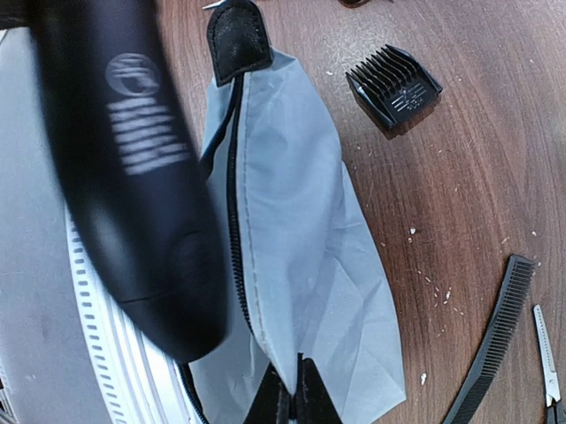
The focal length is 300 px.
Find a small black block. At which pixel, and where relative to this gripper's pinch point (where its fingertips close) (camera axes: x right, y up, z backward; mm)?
[393, 88], offset (66, 132, -81)

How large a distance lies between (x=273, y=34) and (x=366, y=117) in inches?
4.01

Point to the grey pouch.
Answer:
[301,265]

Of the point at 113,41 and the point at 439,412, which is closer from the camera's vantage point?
the point at 113,41

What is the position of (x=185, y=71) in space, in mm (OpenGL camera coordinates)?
(-87, 118, -228)

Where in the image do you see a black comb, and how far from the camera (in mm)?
(495, 344), 156 mm

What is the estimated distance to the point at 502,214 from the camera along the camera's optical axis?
162 mm

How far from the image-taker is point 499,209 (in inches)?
6.43

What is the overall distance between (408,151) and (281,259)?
5.42 inches

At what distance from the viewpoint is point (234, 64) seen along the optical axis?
10.6 cm

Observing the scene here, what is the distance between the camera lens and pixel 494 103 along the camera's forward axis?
165mm

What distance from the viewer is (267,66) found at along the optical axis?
104 millimetres

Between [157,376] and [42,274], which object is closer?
[157,376]

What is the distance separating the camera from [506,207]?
16.2 centimetres

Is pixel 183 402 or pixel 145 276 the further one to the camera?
pixel 183 402

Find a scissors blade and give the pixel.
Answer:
(546, 358)

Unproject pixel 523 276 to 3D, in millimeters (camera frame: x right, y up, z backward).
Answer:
(158, -44, -154)

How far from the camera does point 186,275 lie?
6.3 cm

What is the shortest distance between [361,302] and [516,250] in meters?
0.11

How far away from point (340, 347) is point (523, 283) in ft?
0.43

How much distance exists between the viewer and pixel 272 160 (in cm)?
9.2
